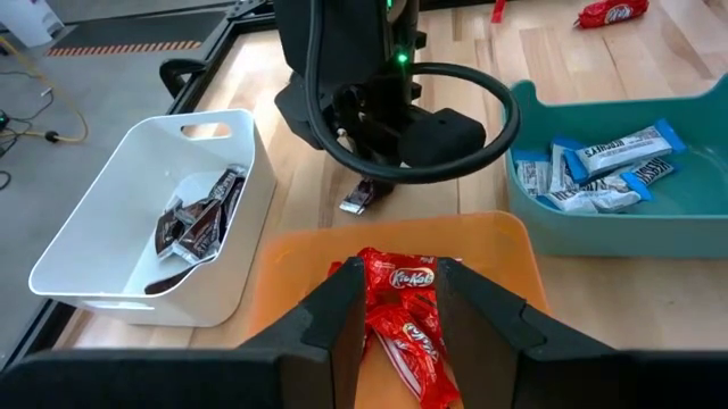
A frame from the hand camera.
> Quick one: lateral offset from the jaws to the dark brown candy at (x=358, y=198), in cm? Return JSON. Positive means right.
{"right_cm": -1.9}
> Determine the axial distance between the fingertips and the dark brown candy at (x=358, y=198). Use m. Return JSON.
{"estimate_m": 0.240}
